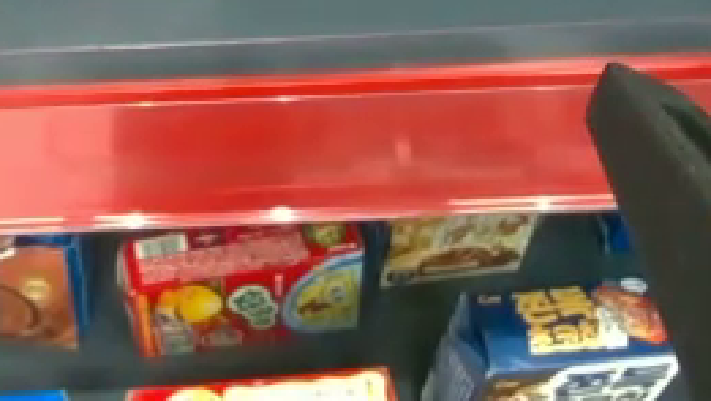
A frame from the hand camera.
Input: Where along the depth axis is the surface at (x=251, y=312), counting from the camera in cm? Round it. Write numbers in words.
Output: Fifty-four centimetres
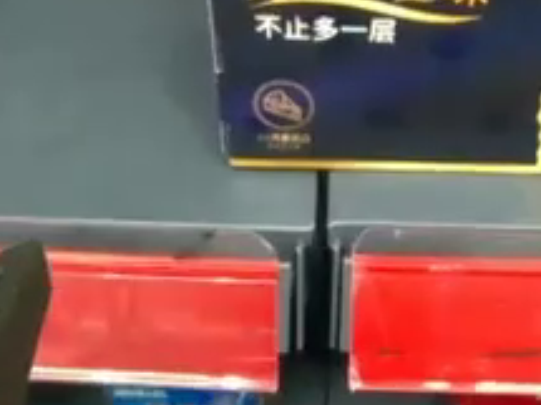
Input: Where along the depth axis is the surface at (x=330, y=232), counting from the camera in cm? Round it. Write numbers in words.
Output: Twenty-three centimetres
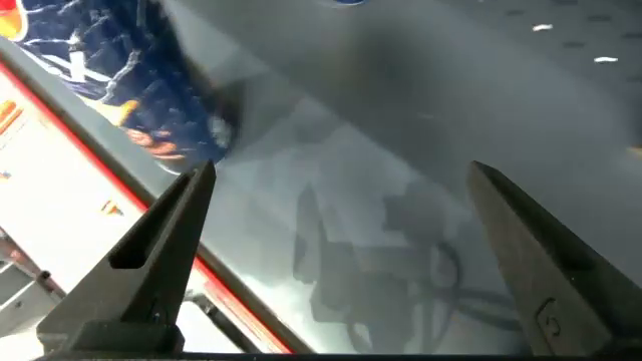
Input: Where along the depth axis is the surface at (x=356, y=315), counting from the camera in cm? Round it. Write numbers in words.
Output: Twenty-one centimetres
